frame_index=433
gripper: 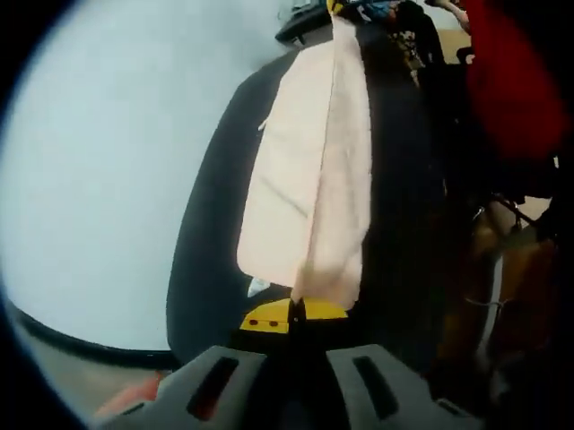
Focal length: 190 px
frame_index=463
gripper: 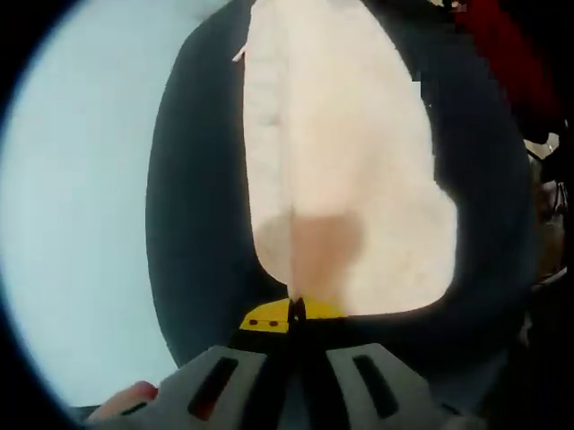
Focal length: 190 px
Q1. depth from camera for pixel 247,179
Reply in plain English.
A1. I'd estimate 19.3 cm.

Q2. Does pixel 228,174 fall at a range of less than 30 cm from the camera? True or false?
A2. True

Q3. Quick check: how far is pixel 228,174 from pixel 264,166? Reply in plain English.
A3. Close to 5.4 cm.

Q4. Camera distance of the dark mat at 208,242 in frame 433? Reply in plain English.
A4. Looks like 41.5 cm.

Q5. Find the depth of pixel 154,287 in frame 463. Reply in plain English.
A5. Approximately 35.2 cm.

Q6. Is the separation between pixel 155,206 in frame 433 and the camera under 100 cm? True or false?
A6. True

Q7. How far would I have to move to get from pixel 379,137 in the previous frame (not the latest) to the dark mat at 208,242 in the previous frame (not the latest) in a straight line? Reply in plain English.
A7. ~40.6 cm

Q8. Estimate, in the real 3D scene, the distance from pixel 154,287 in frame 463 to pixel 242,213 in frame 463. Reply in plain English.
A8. Roughly 36.8 cm in a straight line.

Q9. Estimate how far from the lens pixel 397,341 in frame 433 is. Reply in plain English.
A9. Approximately 14.6 cm.

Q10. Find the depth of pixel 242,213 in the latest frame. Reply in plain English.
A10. The depth is 19.5 cm.

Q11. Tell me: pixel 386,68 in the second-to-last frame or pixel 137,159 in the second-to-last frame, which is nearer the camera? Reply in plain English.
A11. Pixel 386,68 in the second-to-last frame is closest.

